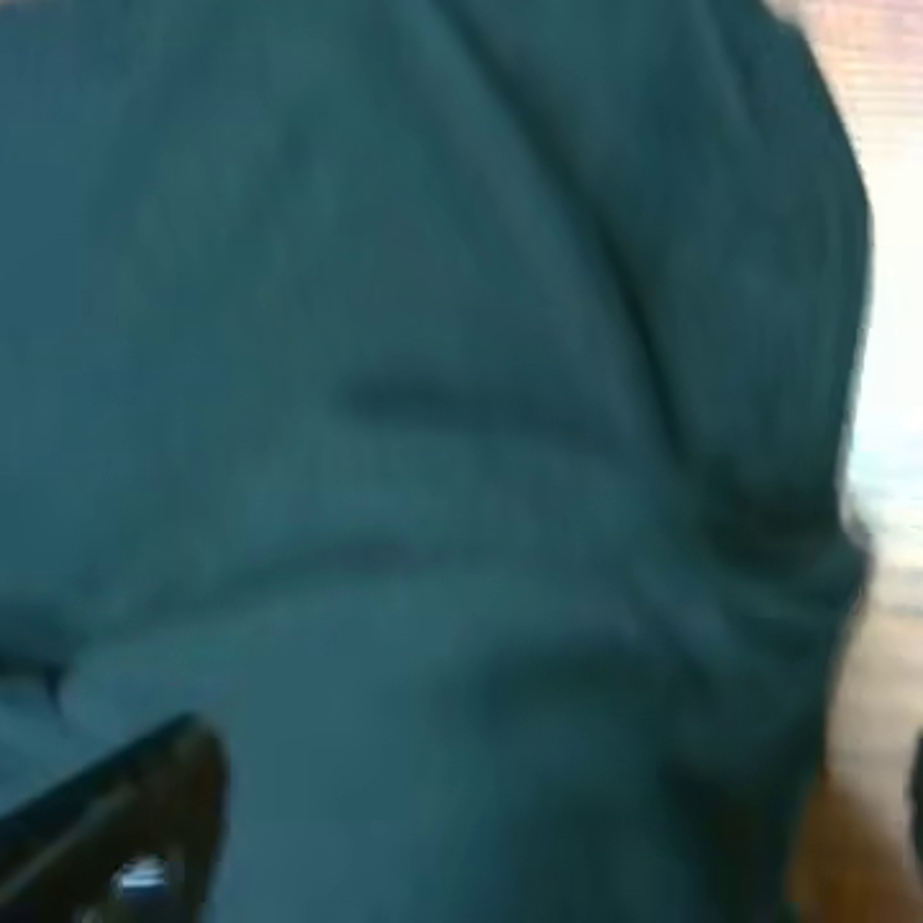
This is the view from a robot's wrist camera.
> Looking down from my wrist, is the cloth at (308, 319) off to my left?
Yep
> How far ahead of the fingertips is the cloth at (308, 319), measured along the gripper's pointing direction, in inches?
Roughly 5.3 inches.
